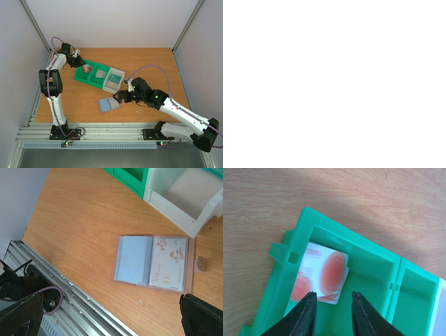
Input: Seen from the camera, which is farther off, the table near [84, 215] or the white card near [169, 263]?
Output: the table
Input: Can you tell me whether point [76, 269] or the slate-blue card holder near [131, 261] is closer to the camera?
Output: the slate-blue card holder near [131, 261]
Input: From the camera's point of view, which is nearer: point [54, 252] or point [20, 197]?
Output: point [54, 252]
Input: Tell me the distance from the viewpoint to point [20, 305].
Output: approximately 3.0 in
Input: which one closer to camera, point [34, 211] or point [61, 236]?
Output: point [61, 236]
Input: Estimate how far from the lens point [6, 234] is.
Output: approximately 24.0 in
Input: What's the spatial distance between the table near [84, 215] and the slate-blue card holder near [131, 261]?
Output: approximately 8.0 in
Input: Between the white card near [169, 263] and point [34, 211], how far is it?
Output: approximately 21.2 in
